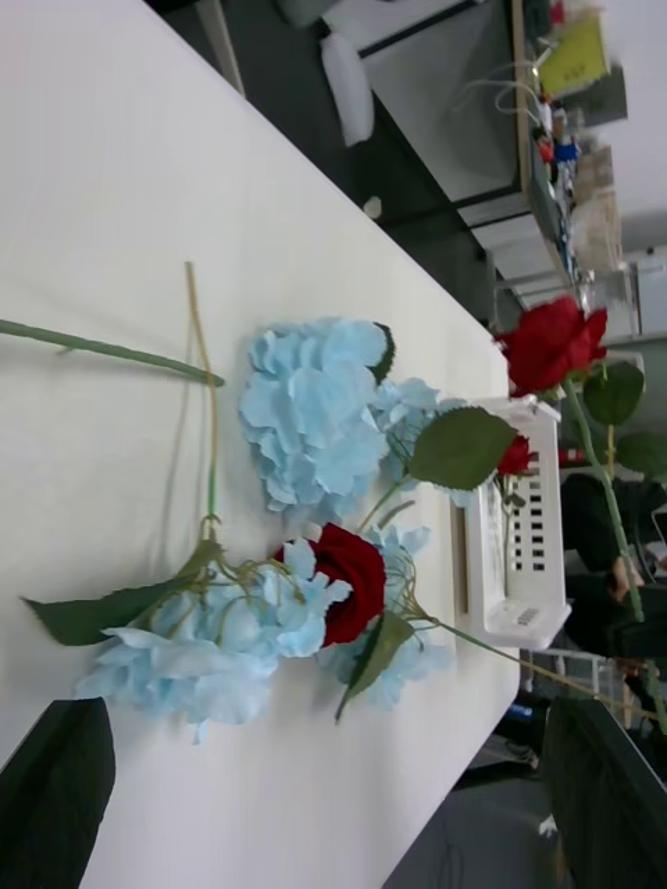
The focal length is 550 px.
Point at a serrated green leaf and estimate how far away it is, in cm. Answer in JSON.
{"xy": [464, 449], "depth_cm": 53.8}
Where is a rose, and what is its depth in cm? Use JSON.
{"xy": [517, 464], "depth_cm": 88.0}
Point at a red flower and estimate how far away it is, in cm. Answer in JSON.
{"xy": [336, 553], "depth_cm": 41.0}
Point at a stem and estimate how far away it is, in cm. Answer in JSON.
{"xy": [198, 375], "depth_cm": 36.8}
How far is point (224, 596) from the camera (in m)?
0.317
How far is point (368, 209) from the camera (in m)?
2.278
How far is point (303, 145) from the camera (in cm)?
190.2
